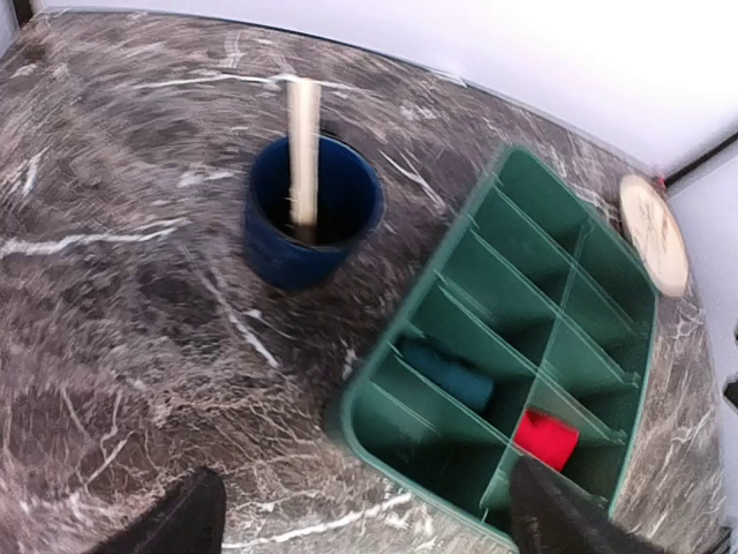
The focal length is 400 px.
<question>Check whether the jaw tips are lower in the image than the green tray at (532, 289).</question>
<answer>Yes.</answer>
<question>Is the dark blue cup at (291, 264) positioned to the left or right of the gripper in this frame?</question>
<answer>For the dark blue cup at (291, 264), it's left.</answer>
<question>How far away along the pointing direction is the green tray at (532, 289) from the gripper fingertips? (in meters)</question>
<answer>Roughly 0.205 m ahead of the tips.</answer>
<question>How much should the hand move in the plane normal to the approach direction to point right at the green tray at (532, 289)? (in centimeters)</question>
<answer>To center the green tray at (532, 289) on the tool axis, the gripper moves 13.5 cm right and 4.3 cm down.</answer>
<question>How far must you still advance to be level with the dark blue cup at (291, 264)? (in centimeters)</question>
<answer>Around 16.7 cm to go.</answer>
